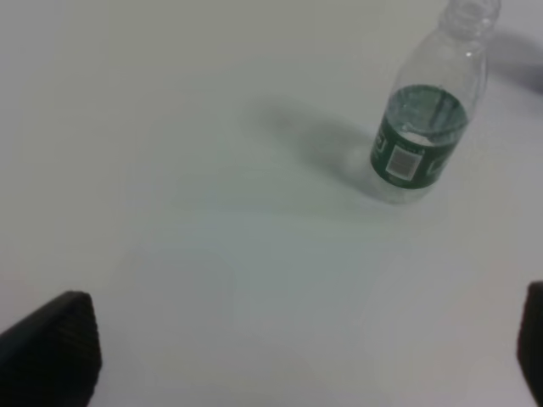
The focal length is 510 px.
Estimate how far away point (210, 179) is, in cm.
44.1
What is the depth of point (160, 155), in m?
0.453
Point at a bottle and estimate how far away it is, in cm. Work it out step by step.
Location: (439, 85)
Edges: (397, 80), (473, 114)
Apparent size = sqrt((473 - 397)^2 + (114 - 80)^2) = 83 px
True size ≈ 5.8 cm
Distance = focal length * true size / apparent size = 510 * 5.8 / 83 = 35.6 cm
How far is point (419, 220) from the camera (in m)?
0.428
